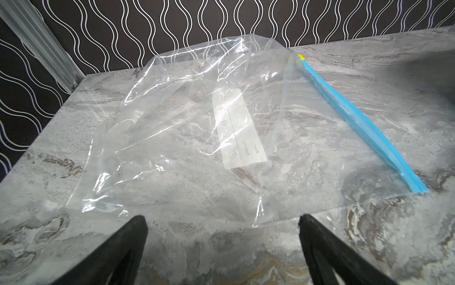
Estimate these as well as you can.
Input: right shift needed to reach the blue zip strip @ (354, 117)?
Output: yep
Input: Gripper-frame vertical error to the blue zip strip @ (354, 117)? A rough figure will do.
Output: Jog 11 millimeters up.
